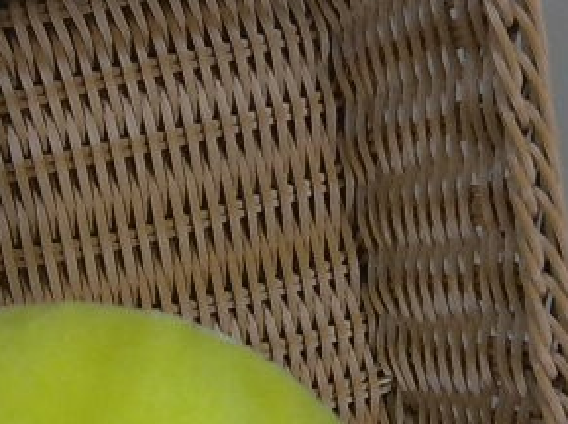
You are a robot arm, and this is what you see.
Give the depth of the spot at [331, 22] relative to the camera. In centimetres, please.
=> About 26.9 centimetres.
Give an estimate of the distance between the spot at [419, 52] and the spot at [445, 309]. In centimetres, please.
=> About 7.5 centimetres.
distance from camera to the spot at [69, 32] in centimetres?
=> About 25.7 centimetres.
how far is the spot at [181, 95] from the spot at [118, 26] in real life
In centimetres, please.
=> About 2.6 centimetres.
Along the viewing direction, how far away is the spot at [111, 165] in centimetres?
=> About 26.4 centimetres.
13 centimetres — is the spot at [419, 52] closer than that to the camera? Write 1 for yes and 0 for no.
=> 0
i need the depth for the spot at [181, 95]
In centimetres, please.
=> About 26.4 centimetres.
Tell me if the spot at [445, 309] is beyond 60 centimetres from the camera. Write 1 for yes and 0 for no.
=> 0
